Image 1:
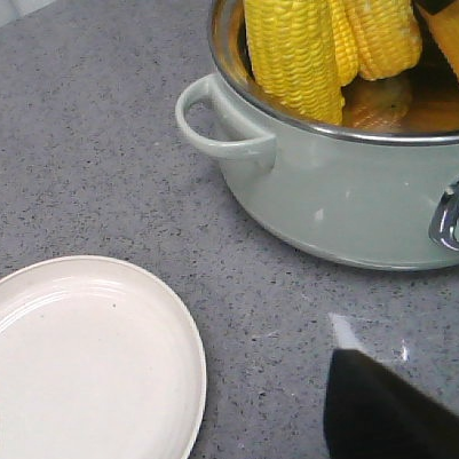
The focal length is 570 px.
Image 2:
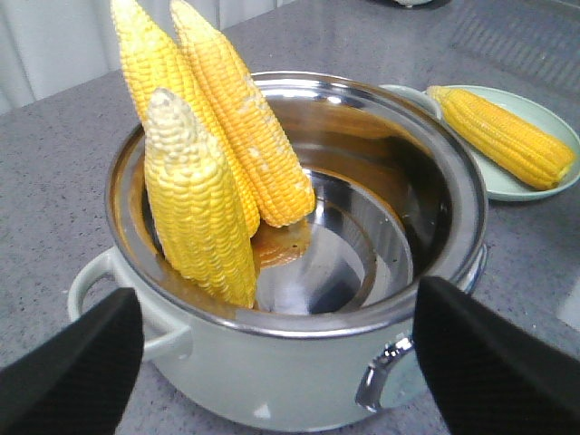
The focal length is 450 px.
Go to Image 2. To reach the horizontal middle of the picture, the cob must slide right.
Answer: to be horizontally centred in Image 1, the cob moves left.
